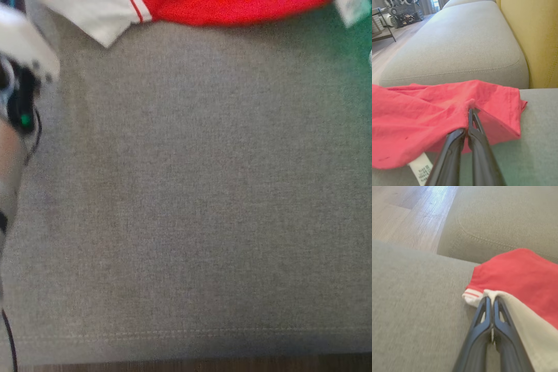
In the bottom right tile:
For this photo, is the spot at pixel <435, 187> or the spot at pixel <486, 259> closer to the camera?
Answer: spot at pixel <486, 259>
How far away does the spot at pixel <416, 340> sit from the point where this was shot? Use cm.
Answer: 16.5
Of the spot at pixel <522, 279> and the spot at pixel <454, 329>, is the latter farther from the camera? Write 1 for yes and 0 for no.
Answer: 0
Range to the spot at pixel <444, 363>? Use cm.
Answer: 15.2
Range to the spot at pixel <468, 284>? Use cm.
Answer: 22.3
